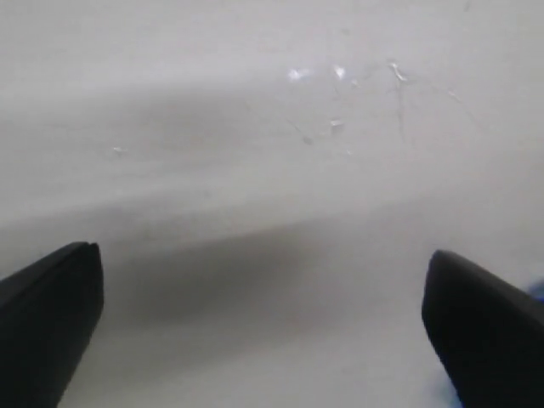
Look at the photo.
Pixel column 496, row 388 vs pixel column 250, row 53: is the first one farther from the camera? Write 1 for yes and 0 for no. 0
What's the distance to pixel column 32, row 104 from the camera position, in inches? 6
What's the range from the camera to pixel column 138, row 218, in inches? 7
